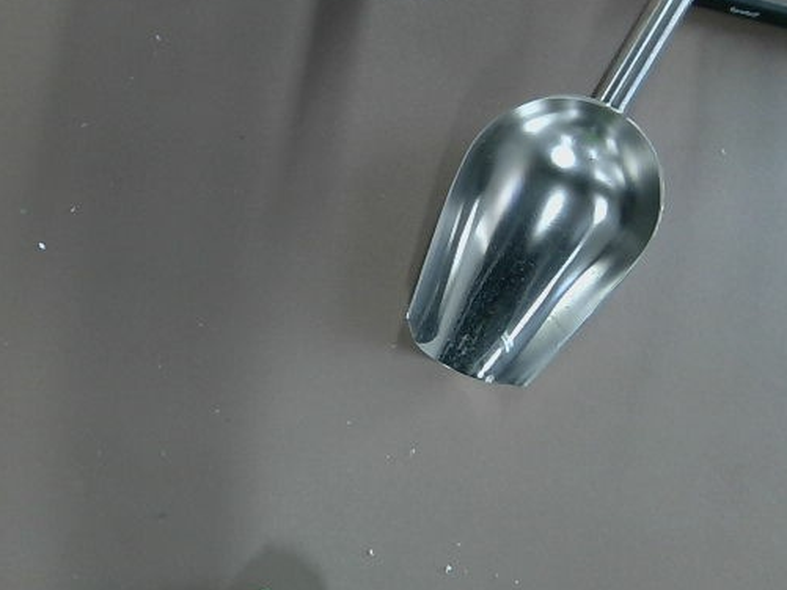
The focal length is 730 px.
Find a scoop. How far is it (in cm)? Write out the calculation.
Pixel: (552, 207)
Opposite edges: (526, 103), (661, 211)
Size in pixels = √((661 − 526)² + (211 − 103)²) = 173 px
True size ≈ 8.1 cm
Depth = focal length × true size ÷ size in pixels = 730 × 8.1 ÷ 173 = 34.2 cm
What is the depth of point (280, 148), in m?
0.368
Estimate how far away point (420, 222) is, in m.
0.373
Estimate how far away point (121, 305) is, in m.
0.362
